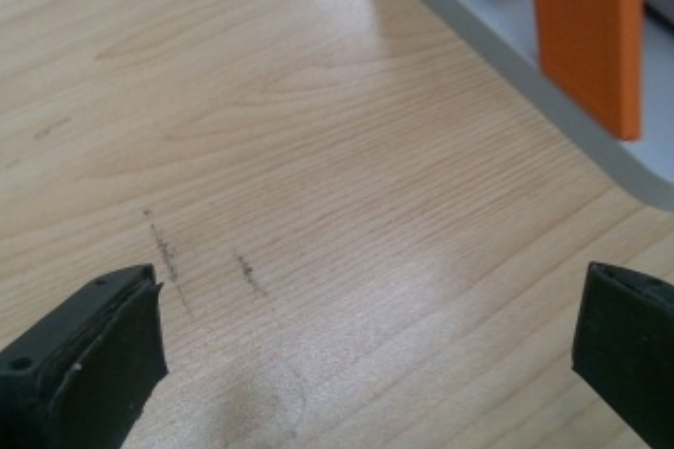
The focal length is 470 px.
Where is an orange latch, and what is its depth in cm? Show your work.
Location: (595, 58)
Edges: (542, 70), (640, 70)
Size in the image = 640 - 542 = 98 px
Physical size ≈ 3.0 cm
Depth = focal length · physical size / size in the image = 470 · 3.0 / 98 = 14.4 cm
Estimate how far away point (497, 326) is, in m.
0.13
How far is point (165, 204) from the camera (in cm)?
15.7
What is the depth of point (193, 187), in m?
0.16
